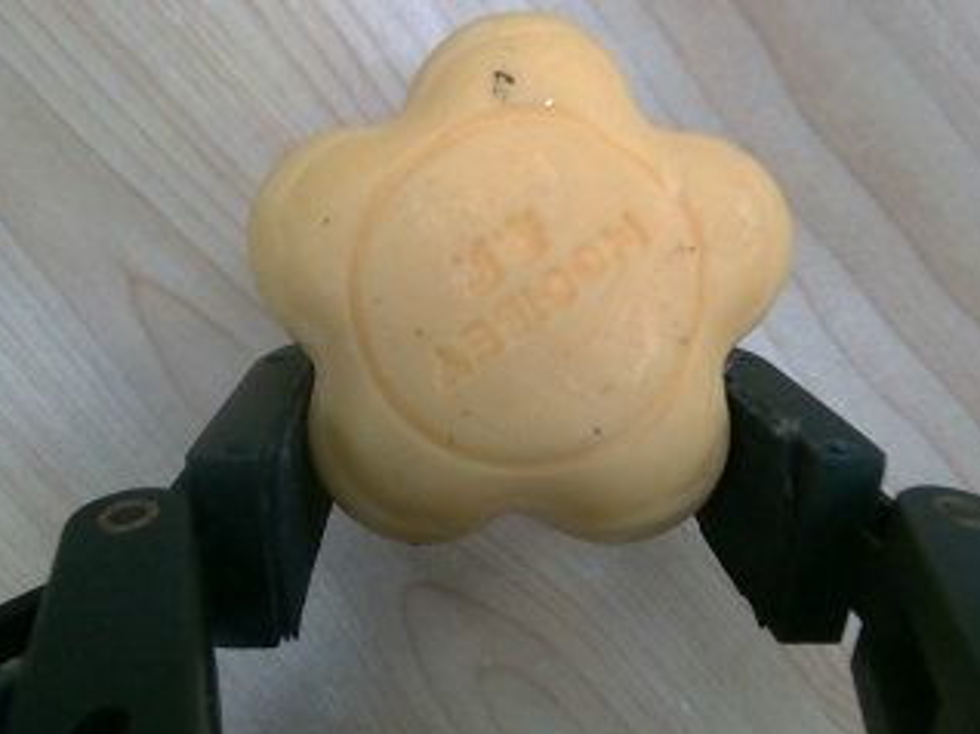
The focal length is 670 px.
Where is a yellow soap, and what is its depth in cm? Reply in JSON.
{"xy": [519, 251], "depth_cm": 6.9}
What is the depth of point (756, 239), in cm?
7.6
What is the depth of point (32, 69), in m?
0.117
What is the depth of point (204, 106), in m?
0.118
